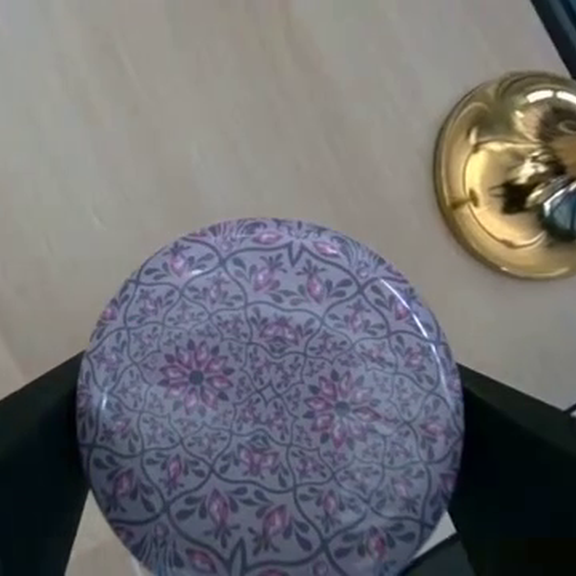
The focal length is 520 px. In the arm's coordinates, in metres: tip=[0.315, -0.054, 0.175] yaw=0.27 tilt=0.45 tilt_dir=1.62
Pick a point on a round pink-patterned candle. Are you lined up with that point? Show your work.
Round pink-patterned candle: pixel (269, 384)
Spot straight below the gripper: (265, 372)
Offset right in the picture ≈ -0.005 m
Offset up in the picture ≈ 0.001 m
Picture right, in the arm's axes = (cos(yaw), sin(yaw)) = (cos(0.27), sin(0.27)) = (0.964, 0.267)
Picture up, in the arm's axes = (-sin(yaw), cos(yaw)) = (-0.267, 0.964)
Move = offset right * picture right + offset up * picture up = -0.005 * (0.964, 0.267) + 0.001 * (-0.267, 0.964) = (-0.005, 0.000) m
New position = tip + move = (0.315, -0.054) + (-0.005, 0.000) = (0.310, -0.054) m
Distance to move = sqrt((-0.005)^2 + 0.000^2) = 0.005 m
Lined up (within 0.02 m)? 0.005 < 0.02, so yes
